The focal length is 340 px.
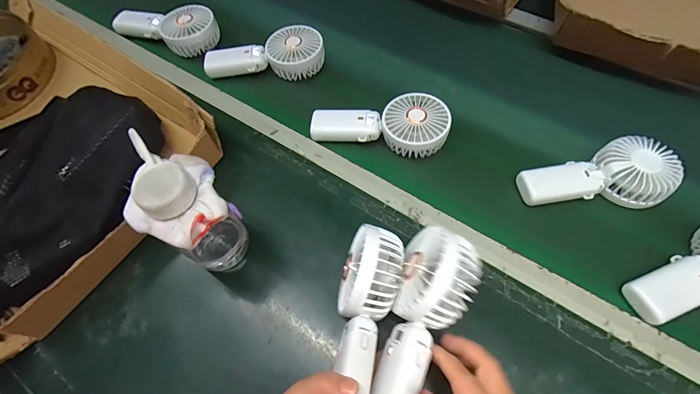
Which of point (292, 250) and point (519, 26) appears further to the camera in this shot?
point (519, 26)

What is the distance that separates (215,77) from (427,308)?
459mm

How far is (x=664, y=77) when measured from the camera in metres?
0.524

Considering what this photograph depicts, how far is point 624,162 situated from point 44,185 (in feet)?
2.154

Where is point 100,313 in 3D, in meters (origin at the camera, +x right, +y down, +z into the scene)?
(-0.268, 0.125, 0.364)

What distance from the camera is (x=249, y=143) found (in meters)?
0.463

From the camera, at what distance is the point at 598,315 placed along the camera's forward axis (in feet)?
1.171

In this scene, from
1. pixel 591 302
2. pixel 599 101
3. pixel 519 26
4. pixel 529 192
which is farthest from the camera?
pixel 519 26

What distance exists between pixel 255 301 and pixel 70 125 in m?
0.303

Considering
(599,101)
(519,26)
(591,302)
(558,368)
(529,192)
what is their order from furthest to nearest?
(519,26) → (599,101) → (529,192) → (591,302) → (558,368)

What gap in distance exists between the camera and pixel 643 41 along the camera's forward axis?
1.630ft

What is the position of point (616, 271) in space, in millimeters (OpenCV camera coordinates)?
(298, 83, 380)

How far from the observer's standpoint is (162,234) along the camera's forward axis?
0.276 meters

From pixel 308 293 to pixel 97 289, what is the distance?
0.232 meters

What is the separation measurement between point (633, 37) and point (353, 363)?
0.598m

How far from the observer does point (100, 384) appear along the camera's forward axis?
0.332 metres

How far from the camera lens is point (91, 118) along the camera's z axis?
16.50 inches

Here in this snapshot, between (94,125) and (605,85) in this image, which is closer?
(94,125)

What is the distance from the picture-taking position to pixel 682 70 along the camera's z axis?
1.652 feet

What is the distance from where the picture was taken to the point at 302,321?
0.357m

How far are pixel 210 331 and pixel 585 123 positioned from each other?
0.563 meters

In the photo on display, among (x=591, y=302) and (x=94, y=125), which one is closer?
(x=591, y=302)

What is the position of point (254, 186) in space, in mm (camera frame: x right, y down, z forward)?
(-121, -14, 430)
